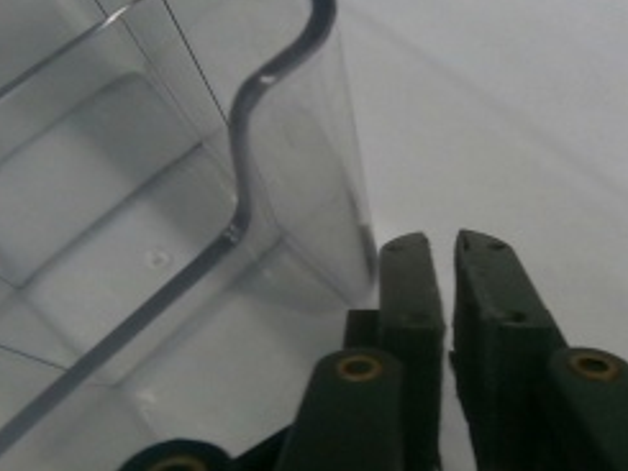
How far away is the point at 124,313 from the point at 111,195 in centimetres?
3.7

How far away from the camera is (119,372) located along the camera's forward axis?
0.145 metres

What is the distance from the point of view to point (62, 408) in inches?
5.65

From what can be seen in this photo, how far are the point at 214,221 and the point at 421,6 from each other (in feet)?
0.323

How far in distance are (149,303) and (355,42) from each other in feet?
0.333

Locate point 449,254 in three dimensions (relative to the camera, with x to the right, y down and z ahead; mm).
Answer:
(35, 5, 141)

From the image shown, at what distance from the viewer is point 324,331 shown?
139 millimetres

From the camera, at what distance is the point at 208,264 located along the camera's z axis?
0.503 ft

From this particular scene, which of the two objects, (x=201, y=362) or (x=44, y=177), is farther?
(x=44, y=177)

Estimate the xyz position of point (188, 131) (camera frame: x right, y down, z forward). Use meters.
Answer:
(-0.037, -0.031, 0.175)

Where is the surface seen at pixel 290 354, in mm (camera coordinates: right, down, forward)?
(-5, 29, 138)

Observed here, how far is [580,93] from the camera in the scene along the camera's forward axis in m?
0.156

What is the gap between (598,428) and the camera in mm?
56

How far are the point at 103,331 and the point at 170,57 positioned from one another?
3.62 inches

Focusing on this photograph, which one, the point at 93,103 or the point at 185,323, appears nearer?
the point at 185,323

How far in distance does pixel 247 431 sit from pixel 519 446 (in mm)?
75

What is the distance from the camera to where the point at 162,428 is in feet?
0.447

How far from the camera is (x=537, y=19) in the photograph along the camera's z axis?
0.172m

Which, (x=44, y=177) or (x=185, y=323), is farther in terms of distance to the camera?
(x=44, y=177)

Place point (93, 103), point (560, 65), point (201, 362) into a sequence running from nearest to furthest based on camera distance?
point (201, 362) < point (560, 65) < point (93, 103)

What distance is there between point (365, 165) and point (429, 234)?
0.095 ft

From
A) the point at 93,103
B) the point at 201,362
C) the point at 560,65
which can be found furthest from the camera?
the point at 93,103

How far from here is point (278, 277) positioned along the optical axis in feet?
0.487
